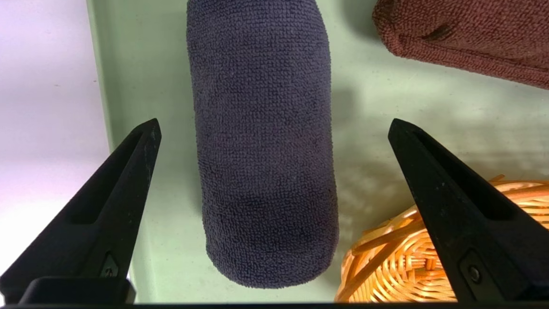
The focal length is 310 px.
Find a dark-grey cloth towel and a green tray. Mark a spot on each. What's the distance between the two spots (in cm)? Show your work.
Dark-grey cloth towel: at (257, 41), depth ≈ 10.2 cm
Green tray: at (486, 115), depth ≈ 14.8 cm
Difference in the image plane ≈ 11.4 cm
Depth difference = 14.8 - 10.2 = 4.6 cm
Distance = √(difference in the image plane² + depth difference²) = √(11.4² + 4.6²) = 12.3 cm
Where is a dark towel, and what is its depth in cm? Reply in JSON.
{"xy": [465, 17], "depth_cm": 9.7}
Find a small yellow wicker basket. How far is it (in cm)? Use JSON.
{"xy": [393, 272], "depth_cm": 14.8}
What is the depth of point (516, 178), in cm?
15.4
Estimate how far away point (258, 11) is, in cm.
10.0
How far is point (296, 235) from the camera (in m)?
0.115
